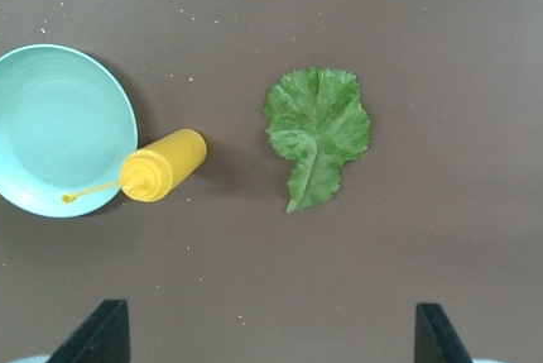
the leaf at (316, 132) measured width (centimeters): 11.1
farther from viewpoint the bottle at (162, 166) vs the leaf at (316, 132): leaf
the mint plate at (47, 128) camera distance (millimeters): 572
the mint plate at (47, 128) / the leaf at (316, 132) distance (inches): 12.5
